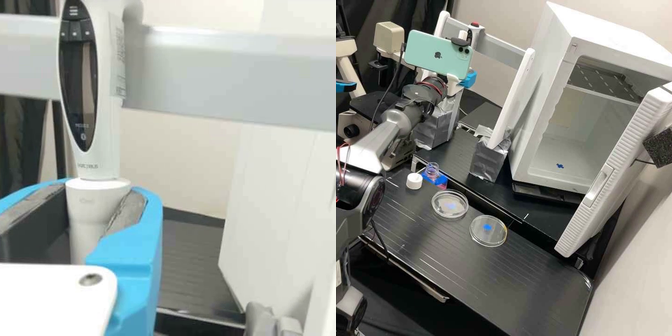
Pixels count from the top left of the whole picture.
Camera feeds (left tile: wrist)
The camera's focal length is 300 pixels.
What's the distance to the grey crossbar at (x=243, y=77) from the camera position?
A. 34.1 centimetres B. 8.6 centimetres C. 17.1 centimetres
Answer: C
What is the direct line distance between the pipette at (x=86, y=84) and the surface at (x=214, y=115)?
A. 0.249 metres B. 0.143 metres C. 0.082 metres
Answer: C
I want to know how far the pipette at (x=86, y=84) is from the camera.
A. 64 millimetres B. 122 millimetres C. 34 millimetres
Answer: B
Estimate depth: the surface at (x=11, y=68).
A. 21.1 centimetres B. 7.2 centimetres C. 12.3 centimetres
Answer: A
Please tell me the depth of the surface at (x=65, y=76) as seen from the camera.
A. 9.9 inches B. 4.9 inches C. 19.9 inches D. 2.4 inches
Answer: B
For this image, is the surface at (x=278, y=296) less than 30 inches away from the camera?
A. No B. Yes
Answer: B
